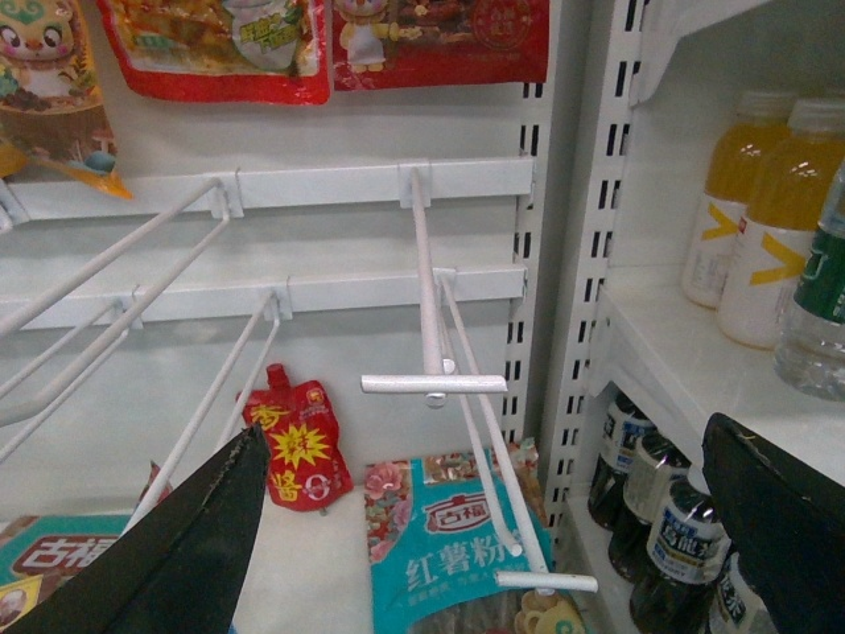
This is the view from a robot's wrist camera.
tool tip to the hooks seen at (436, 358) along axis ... 60 mm
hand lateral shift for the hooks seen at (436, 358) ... 8 mm left
